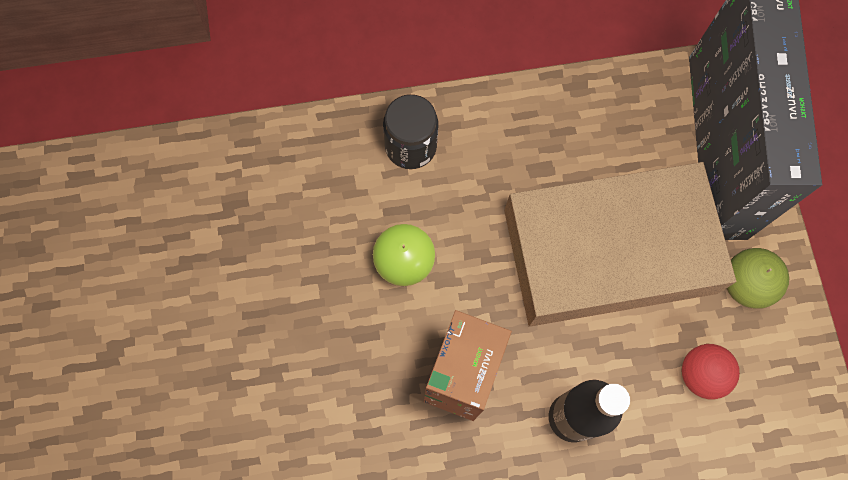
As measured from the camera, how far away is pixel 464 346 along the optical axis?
0.943 m

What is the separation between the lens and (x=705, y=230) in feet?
3.538

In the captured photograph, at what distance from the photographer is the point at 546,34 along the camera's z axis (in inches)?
89.35

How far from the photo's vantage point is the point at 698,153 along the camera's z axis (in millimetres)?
1176

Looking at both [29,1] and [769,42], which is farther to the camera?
[29,1]

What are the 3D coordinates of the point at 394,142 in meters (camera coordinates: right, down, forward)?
(-0.036, -0.121, 1.097)

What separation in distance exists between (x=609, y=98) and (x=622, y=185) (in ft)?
0.544

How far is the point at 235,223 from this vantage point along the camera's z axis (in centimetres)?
114.7

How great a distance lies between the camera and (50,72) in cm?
222.2

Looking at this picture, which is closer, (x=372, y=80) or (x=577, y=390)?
(x=577, y=390)

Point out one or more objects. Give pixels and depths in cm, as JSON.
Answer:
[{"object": "jar", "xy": [410, 131], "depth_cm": 108.2}, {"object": "box", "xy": [754, 113], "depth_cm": 98.4}]

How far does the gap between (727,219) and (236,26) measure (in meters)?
1.554

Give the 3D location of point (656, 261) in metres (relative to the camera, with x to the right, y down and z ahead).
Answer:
(0.280, 0.026, 1.067)

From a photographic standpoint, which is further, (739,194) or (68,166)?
(68,166)

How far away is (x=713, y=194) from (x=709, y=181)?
0.023 metres

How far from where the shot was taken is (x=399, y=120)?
1086mm

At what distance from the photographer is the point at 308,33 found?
89.02 inches

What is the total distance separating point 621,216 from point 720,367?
0.695 ft
